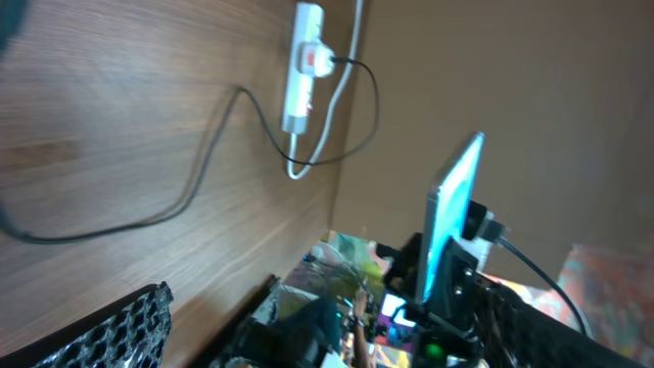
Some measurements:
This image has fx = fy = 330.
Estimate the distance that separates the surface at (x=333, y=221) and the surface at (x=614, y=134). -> roughly 29.0 in
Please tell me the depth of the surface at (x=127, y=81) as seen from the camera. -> roughly 10.7 in
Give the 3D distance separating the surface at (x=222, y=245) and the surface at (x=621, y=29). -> roughly 36.0 in
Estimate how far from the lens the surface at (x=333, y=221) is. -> roughly 40.9 in
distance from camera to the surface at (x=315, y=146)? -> roughly 28.7 in
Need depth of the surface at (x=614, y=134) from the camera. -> roughly 29.4 in
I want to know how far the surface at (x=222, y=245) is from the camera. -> roughly 18.8 in
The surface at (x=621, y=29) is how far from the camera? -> roughly 27.6 in
